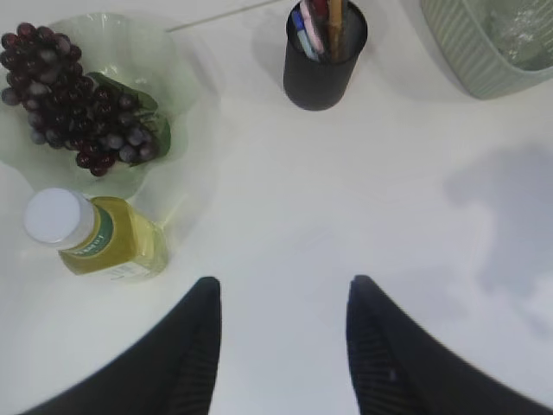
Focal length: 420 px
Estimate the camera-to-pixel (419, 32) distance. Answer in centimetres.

55.7 cm.

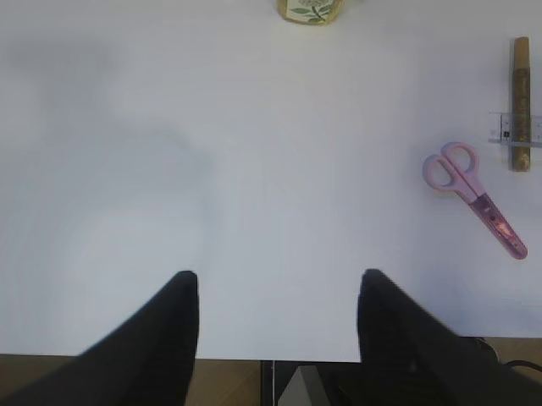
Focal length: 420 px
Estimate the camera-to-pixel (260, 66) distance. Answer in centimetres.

39.9 cm.

